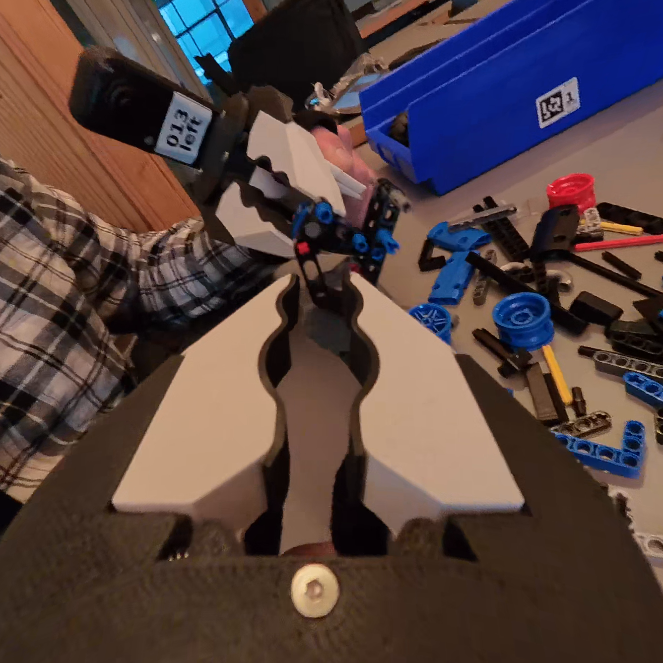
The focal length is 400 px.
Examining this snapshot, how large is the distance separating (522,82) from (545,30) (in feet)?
0.13

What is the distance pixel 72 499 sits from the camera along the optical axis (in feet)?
0.21

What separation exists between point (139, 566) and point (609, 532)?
0.07 metres

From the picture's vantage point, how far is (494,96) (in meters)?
0.37

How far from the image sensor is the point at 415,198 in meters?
0.45

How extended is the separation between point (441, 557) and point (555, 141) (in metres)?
0.46

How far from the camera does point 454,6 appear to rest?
125.6 centimetres

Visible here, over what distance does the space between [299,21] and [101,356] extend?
40.81 inches

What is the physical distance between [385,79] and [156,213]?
433 mm

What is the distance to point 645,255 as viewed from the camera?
0.817 ft

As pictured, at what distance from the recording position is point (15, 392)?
25.3 centimetres

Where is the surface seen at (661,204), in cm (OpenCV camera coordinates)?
(22.2, -8.7, 27.3)

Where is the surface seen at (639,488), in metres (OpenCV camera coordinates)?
(0.124, 0.062, 0.168)

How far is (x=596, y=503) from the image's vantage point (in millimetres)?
66

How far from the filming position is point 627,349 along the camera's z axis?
208 mm

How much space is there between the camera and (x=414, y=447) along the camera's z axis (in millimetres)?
74

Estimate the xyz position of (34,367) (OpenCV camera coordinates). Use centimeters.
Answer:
(-20.3, 2.4, 26.7)
